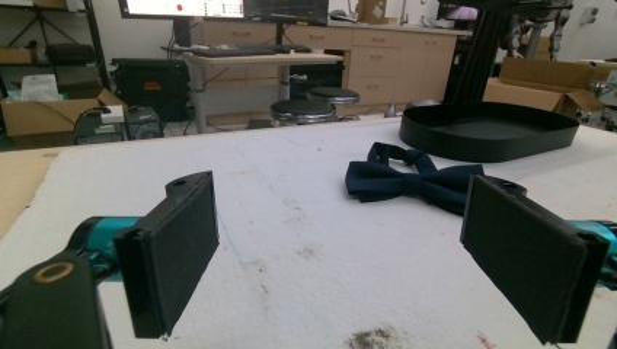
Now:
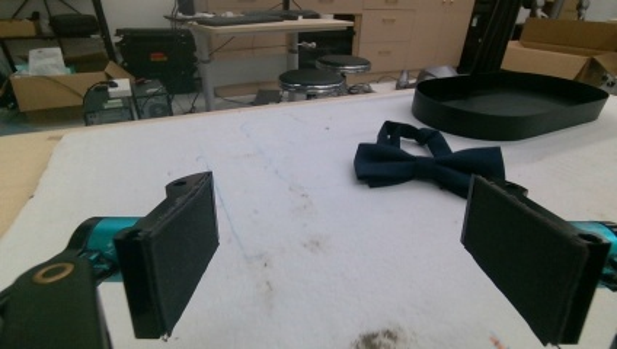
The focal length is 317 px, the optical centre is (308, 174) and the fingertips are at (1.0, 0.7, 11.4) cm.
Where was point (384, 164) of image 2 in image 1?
[374, 180]
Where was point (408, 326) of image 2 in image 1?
[399, 326]
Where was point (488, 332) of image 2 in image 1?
[475, 331]
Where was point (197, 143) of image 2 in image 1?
[193, 160]
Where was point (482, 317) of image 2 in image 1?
[469, 318]
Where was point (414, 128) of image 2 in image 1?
[401, 150]
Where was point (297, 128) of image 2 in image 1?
[290, 149]
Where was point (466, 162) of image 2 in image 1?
[451, 178]
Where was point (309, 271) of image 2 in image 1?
[303, 276]
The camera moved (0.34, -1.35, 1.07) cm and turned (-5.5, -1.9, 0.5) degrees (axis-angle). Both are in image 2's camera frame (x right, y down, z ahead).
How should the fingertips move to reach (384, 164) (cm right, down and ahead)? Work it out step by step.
Match in image 1: (374, 180)
Lens distortion: small
Without the rotation = (374, 180) rotated by (5.5, 1.9, -0.5) degrees = (385, 149)
Parallax in y = 149 - 164 = -15 px
Pixels from centre = 149 - 174 = -25 px
Depth = (focal length × move down - pixels from centre × move ahead) / parallax = (317 × (-1.35) - (-25) × 1.07) / (-15) = (-427.95 - (-26.75)) / (-15) = -401.2 / (-15) = 26.7 cm
Right of the camera = (x - centre x) × depth / focal length = (384 - 308) × 26.7 / 317 = 6.4 cm
Down from the camera = (y - centre y) × depth / focal length = (164 - 174) × 26.7 / 317 = -0.8 cm
Offset = (right, down, depth) - fingertips = (6.4, -0.8, 26.7) - (1.0, 0.7, 11.4) = (5.4, -1.5, 15.3) cm
Would closing now pinch that exact spot? no
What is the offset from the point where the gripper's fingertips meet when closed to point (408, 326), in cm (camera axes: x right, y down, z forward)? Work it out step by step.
Match in image 1: (399, 326)
Lens distortion: small
Without the rotation = (399, 326) rotated by (5.5, 1.9, -0.5) degrees = (408, 291)
Parallax in y = 291 - 326 = -35 px
Pixels from centre = 291 - 174 = 117 px
Depth = (focal length × move down - pixels from centre × move ahead) / parallax = (317 × (-1.35) - 117 × 1.07) / (-35) = (-427.95 - 125.19) / (-35) = -553.14 / (-35) = 15.8 cm
Right of the camera = (x - centre x) × depth / focal length = (408 - 308) × 15.8 / 317 = 5.0 cm
Down from the camera = (y - centre y) × depth / focal length = (326 - 174) × 15.8 / 317 = 7.6 cm
Offset = (right, down, depth) - fingertips = (5.0, 7.6, 15.8) - (1.0, 0.7, 11.4) = (4.0, 6.9, 4.4) cm
Would closing now pinch that exact spot? no
